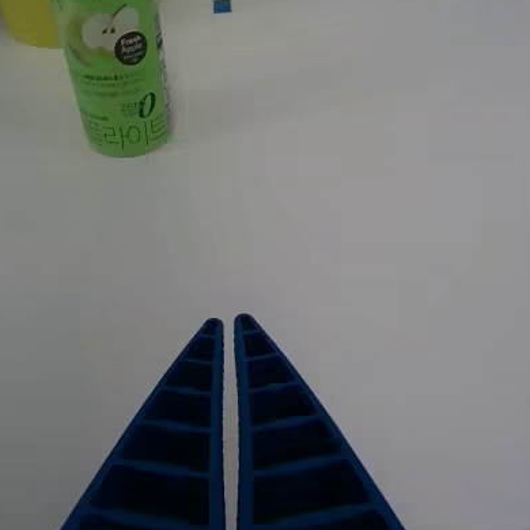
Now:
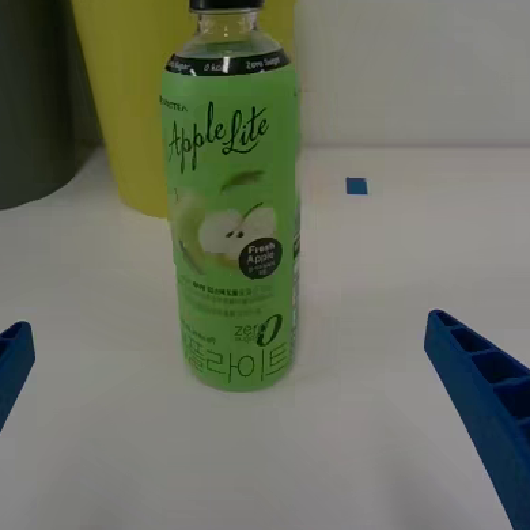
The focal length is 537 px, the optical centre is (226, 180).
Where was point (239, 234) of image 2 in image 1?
[112, 30]
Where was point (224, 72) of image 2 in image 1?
out of view
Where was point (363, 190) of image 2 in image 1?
[227, 9]
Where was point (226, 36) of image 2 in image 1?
out of view
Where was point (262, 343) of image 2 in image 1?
[143, 115]
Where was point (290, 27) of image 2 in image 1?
out of view
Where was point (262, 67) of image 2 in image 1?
out of view
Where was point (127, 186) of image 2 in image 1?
[17, 23]
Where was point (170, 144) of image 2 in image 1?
out of view
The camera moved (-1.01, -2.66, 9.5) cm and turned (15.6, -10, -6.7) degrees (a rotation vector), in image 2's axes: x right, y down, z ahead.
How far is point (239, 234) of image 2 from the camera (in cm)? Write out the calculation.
Same point in image 1: (112, 30)
Lens distortion: small
With the camera's turn undone = (112, 30) rotated by (-15.6, 10, 6.7) degrees = (219, 175)
Parallax in y = 175 - 234 = -59 px
Pixels from centre = 175 - 180 = -5 px
Depth = (focal length × move down - pixels from centre × move ahead) / parallax = (537 × (-2.66) - (-5) × 9.5) / (-59) = (-1428.42 - (-47.5)) / (-59) = -1380.92 / (-59) = 23.4 cm
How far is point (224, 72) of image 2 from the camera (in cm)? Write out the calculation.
Same point in image 1: out of view, so can't triangulate
Depth ≈ 20.7 cm
